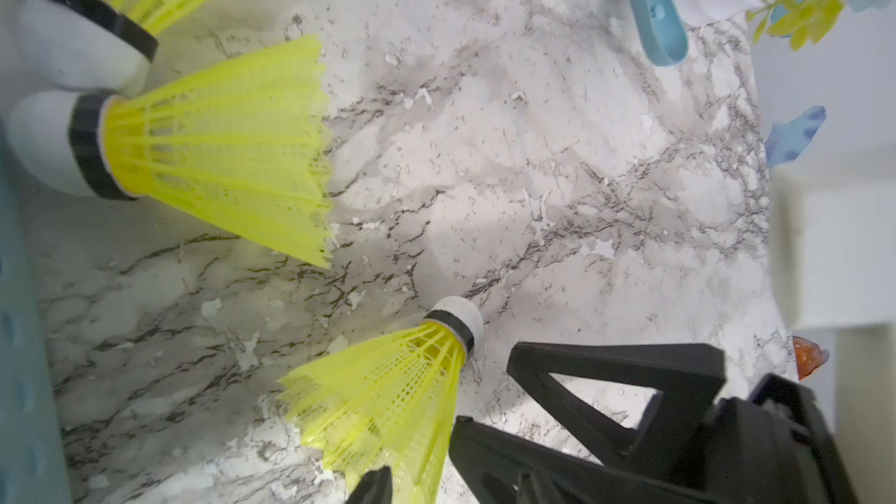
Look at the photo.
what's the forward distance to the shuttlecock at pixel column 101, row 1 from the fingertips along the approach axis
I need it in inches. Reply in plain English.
For the fingertips to be even with the shuttlecock at pixel column 101, row 1, the arm must advance 2.0 in.
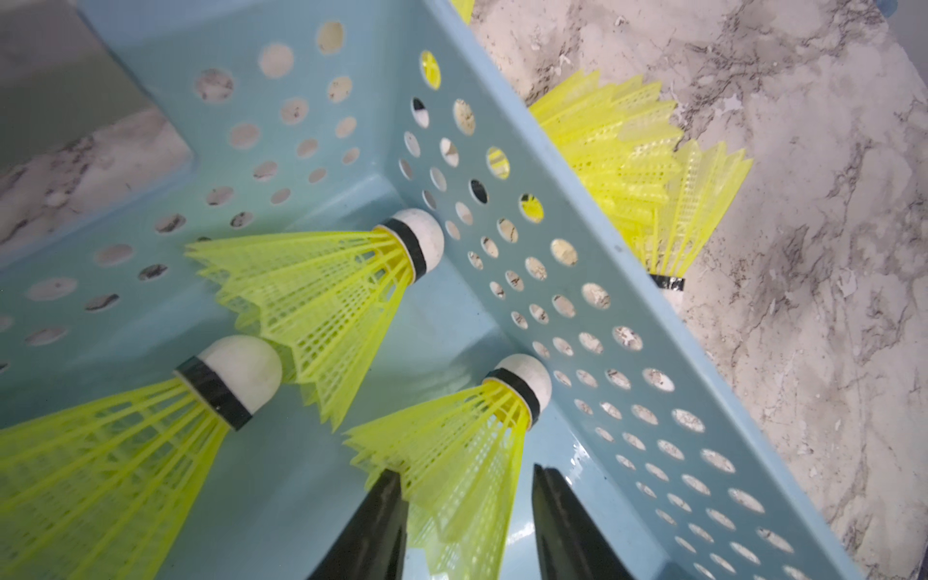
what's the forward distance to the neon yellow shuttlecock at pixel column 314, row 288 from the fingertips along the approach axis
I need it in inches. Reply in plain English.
For the fingertips to be even with the neon yellow shuttlecock at pixel column 314, row 288, the arm must advance 1.0 in.
